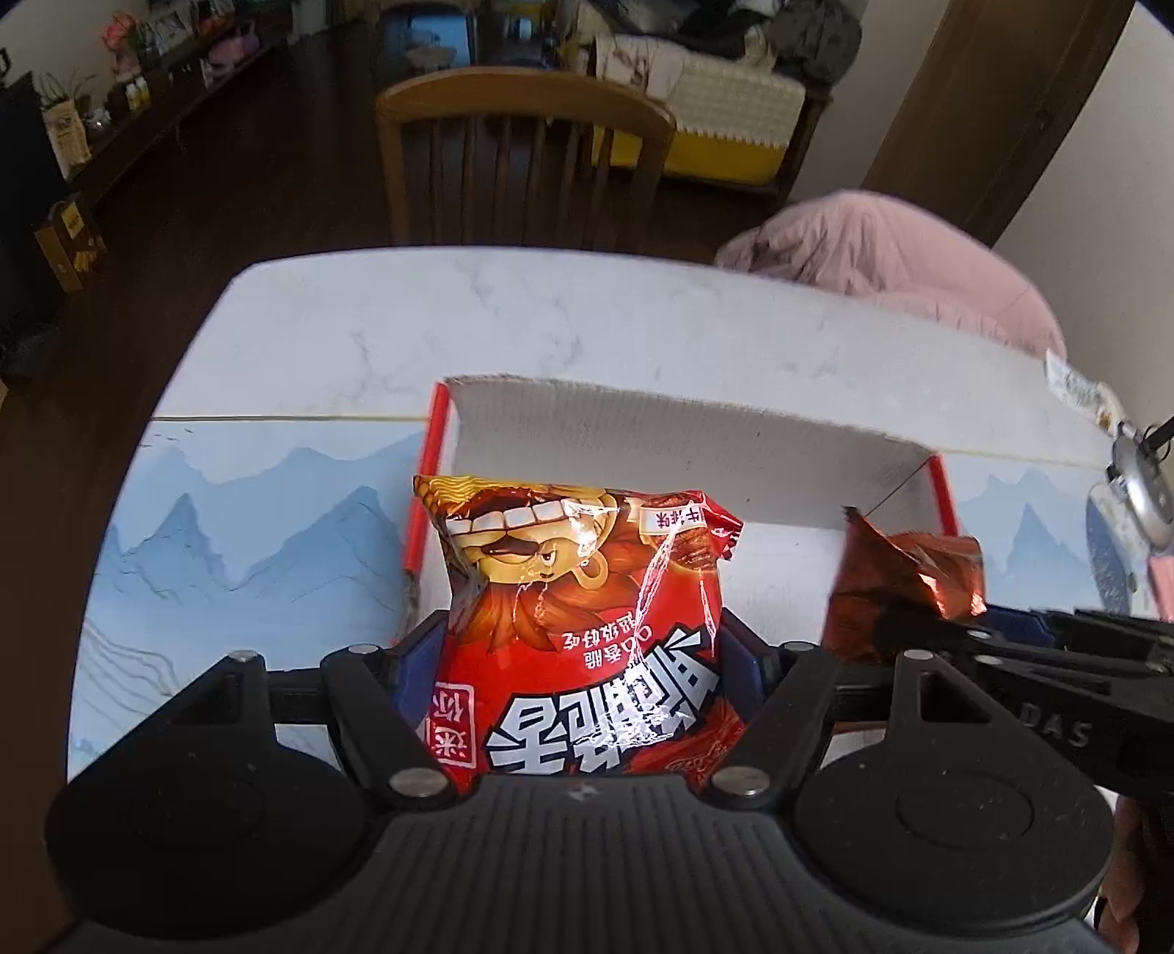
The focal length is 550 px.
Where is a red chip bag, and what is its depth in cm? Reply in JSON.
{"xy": [580, 643], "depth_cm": 12.4}
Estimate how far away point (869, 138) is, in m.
1.60
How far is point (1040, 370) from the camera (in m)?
0.54
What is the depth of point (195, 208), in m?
1.57
